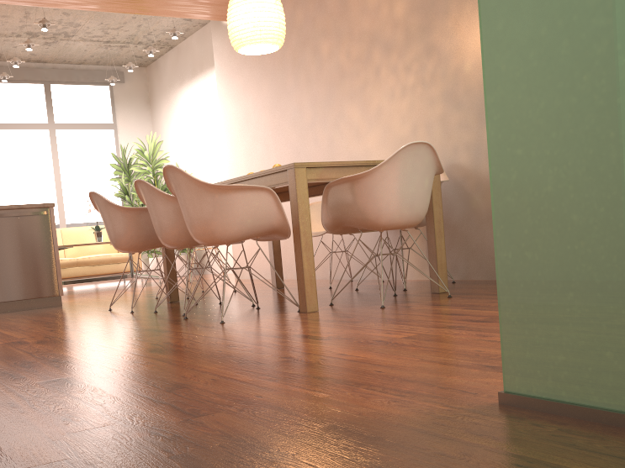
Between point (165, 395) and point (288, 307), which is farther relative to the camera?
point (288, 307)

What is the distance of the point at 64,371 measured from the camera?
2.64 m

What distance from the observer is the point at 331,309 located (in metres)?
4.09

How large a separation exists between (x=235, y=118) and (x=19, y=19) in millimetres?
3289

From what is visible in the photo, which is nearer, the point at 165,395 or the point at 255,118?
the point at 165,395

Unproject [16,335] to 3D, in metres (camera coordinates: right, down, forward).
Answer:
(-1.68, 0.57, 4.12)

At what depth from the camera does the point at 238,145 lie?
8248 mm

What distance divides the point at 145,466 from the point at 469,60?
4.44 metres

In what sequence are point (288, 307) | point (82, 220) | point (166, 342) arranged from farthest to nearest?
point (82, 220) → point (288, 307) → point (166, 342)

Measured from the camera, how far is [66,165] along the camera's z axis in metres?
11.5

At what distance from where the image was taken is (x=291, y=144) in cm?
731

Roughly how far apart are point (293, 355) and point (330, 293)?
8.71 ft

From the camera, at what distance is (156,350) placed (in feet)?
9.85

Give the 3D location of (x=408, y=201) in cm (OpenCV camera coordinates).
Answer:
(52, -17, 405)

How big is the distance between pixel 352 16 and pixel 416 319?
375 cm

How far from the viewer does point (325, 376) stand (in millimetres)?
2138

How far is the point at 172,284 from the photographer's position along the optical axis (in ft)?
17.4

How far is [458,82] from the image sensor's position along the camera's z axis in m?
5.36

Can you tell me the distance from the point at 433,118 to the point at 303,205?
1964 millimetres

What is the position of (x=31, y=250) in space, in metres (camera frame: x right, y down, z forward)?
(-2.39, 0.14, 6.26)

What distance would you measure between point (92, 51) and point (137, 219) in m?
6.83

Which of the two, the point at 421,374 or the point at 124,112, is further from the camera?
the point at 124,112

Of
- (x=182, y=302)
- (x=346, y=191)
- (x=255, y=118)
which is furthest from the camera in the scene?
(x=255, y=118)
